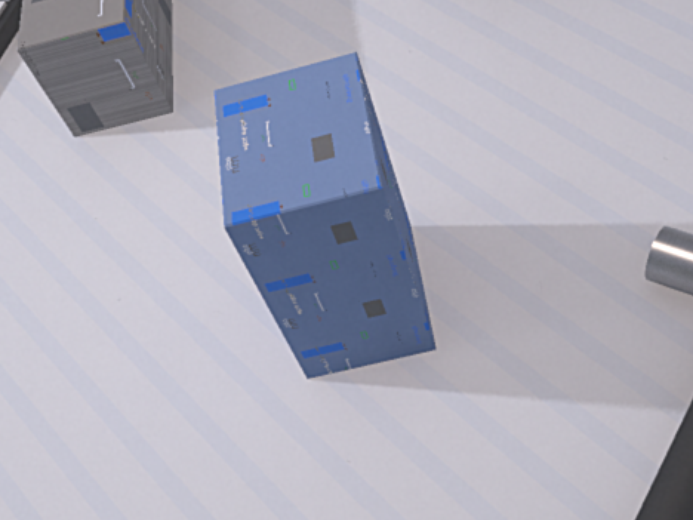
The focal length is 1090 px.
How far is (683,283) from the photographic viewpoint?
1.637 ft

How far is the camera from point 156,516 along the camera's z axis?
512 millimetres

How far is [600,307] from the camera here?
52.0cm

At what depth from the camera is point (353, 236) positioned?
446 millimetres

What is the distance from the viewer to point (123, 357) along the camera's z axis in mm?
567

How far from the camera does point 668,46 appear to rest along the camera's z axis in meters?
0.600

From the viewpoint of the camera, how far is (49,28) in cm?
61.0

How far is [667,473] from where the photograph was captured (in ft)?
1.458
